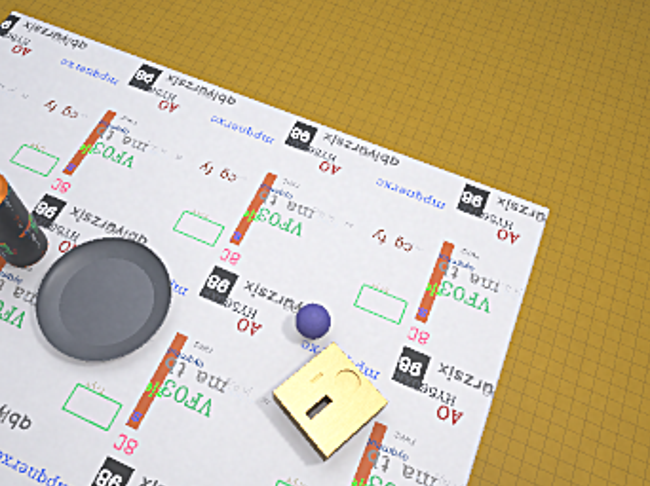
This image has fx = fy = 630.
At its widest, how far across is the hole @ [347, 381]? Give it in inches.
Approximately 1 in
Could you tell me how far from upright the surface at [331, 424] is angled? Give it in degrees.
Approximately 90 degrees
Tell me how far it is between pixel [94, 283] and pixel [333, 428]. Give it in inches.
Approximately 13 in
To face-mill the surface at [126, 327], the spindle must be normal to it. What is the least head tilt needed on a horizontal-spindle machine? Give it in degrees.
Approximately 89 degrees
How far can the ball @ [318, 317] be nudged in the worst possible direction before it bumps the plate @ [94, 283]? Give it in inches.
Approximately 6 in
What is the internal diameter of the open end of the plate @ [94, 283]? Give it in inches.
Approximately 6 in
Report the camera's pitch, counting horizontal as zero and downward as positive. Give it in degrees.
Approximately 62 degrees
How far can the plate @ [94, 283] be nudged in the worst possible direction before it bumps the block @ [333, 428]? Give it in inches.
Approximately 6 in
